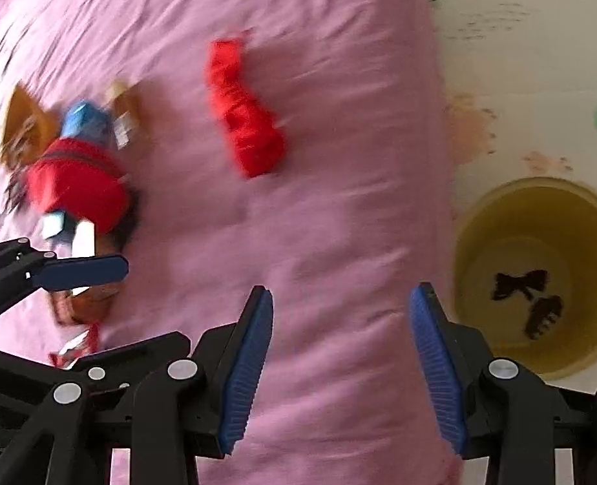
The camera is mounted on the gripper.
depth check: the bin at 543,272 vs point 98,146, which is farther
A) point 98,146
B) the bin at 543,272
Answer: B
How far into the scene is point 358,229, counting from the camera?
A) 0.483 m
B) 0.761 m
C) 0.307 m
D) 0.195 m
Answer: C
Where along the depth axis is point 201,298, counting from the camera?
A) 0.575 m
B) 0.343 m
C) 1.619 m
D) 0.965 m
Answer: B
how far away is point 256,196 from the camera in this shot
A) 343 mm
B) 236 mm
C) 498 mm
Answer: A
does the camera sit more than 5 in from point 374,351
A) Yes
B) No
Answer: A
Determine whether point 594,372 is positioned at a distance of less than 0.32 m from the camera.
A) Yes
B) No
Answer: B
